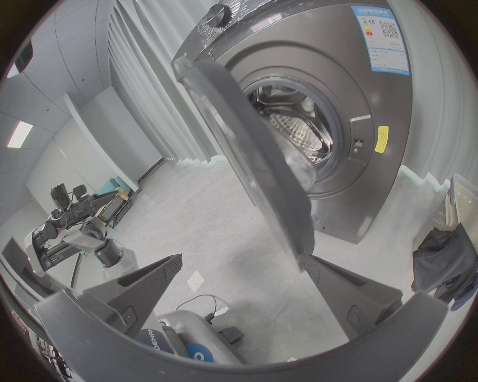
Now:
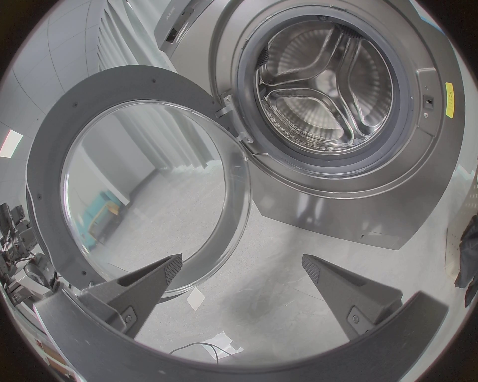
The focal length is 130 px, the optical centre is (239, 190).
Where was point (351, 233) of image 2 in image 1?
[315, 224]
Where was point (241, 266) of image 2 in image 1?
[234, 243]
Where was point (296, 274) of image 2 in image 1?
[273, 251]
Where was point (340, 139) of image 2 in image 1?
[318, 150]
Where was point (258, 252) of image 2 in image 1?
[248, 233]
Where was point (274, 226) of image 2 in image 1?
[262, 214]
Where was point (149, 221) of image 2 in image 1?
[158, 206]
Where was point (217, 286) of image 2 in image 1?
[215, 257]
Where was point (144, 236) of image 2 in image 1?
[154, 219]
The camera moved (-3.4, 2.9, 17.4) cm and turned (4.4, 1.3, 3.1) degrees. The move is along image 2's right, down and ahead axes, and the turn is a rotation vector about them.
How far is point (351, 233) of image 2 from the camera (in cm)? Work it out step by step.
Match in image 1: (315, 224)
Lens distortion: too large to triangulate
Depth ≈ 31.9 cm
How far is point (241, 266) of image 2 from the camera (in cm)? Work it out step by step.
Match in image 1: (234, 243)
Lens distortion: too large to triangulate
Depth ≈ 50.7 cm
